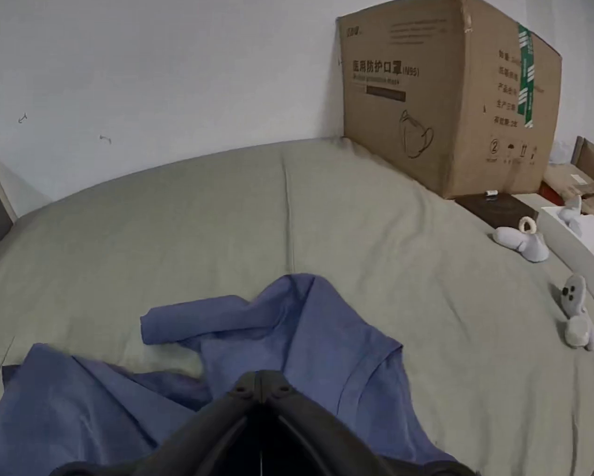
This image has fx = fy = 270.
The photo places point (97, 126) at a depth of 74.2 cm.
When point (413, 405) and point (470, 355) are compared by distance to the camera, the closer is point (413, 405).
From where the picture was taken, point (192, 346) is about 26.8 cm away.
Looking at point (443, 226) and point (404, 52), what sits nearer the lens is point (443, 226).
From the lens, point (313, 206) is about 53.9 cm away.
